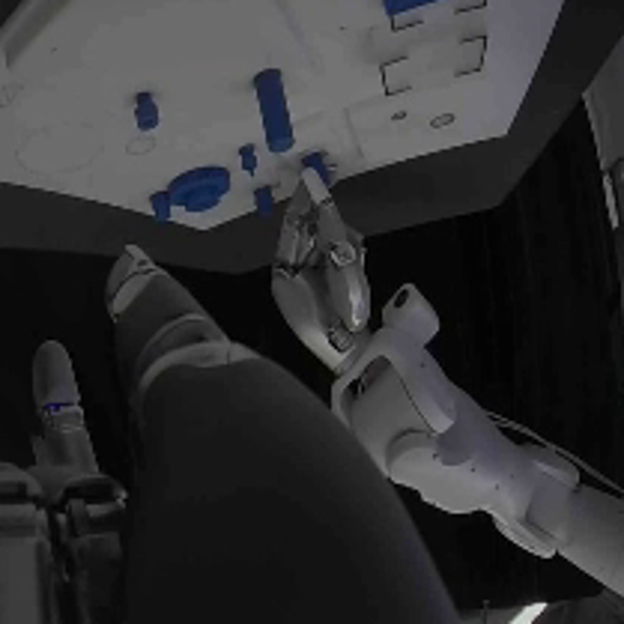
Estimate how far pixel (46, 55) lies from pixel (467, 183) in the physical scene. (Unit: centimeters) 58.4
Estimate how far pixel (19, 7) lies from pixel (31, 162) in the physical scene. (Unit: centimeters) 12.7
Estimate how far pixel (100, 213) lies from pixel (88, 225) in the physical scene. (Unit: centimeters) 2.8
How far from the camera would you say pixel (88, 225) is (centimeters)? 39.4
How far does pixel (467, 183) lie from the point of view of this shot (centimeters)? 61.3
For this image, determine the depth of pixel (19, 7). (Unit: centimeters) 13.5
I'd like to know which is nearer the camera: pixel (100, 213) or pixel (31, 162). pixel (31, 162)
